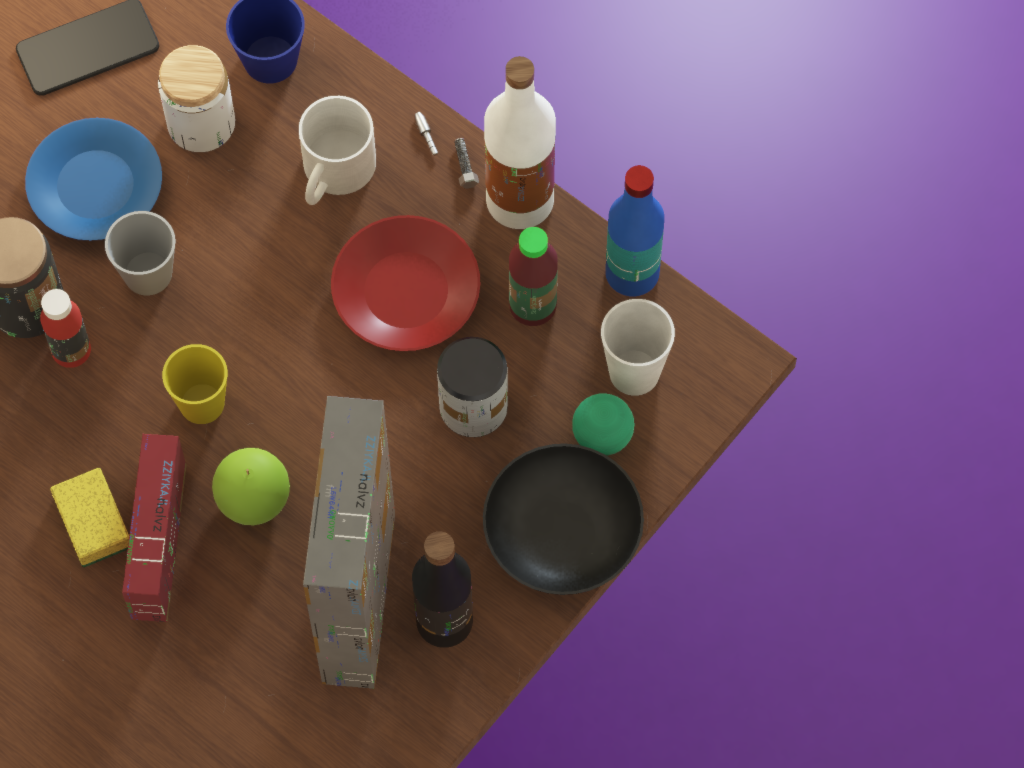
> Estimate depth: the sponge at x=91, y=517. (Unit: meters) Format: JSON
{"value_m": 3.38}
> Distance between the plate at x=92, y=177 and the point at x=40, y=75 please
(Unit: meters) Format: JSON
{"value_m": 0.14}
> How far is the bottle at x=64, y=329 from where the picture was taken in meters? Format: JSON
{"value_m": 3.40}
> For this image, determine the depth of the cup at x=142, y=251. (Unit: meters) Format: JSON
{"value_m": 3.53}
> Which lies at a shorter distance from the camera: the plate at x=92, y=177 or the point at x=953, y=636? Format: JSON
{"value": "plate at x=92, y=177"}
